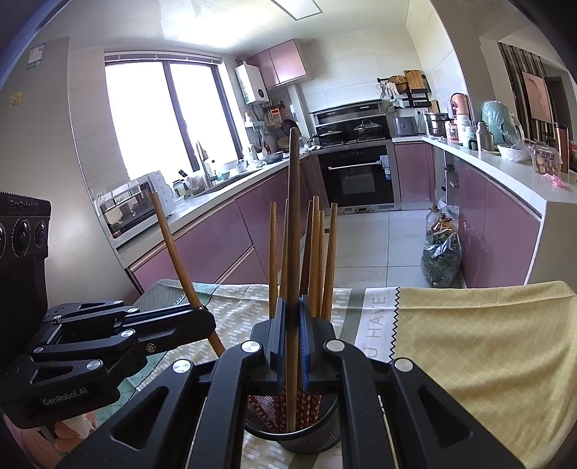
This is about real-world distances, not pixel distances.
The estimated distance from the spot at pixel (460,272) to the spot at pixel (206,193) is 5.7 ft.
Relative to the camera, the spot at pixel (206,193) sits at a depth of 4.8 ft.
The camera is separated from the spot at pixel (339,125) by 7.1 ft.
